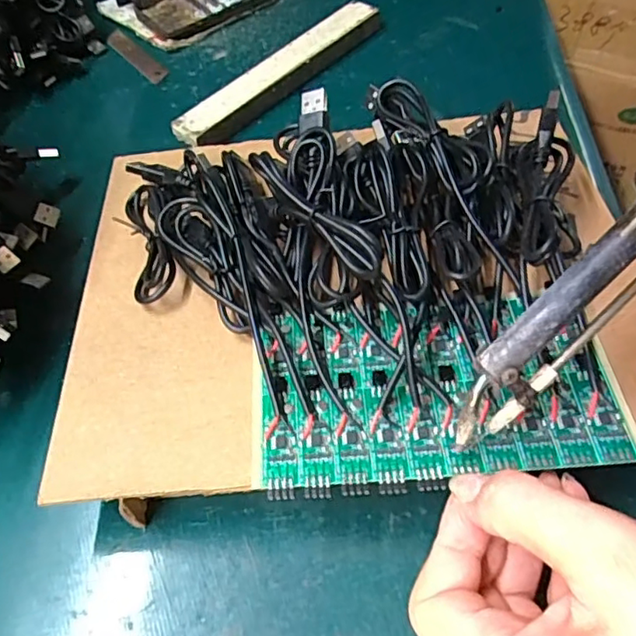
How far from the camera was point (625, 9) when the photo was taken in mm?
1046

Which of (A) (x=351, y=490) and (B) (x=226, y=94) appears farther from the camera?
(B) (x=226, y=94)

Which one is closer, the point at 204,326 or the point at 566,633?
the point at 566,633

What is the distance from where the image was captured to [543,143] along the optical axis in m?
0.26

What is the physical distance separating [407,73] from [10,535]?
39.0cm

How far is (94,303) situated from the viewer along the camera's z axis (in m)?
0.28

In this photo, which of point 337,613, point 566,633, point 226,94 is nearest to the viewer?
point 566,633

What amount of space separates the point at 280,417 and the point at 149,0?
439 millimetres

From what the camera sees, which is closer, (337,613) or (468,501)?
(468,501)

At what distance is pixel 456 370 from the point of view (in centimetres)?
24.1

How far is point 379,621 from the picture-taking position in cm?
22.3

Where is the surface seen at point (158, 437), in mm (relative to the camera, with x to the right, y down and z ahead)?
(-64, 47, 235)

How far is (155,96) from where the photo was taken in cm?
44.5

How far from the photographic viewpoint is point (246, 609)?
228mm

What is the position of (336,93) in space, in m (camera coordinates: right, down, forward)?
(0.013, -0.166, 0.425)

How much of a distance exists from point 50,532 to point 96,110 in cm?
31.5

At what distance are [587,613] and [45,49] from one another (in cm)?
50.2

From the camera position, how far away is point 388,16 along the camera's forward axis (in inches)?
19.16

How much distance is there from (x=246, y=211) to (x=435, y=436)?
0.14m

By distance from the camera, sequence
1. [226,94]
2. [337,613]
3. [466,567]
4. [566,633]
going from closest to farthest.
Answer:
[566,633], [466,567], [337,613], [226,94]

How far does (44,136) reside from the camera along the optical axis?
411mm

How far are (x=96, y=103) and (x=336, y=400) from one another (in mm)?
336

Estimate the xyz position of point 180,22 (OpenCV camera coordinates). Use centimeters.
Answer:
(-12.1, -25.9, 49.7)
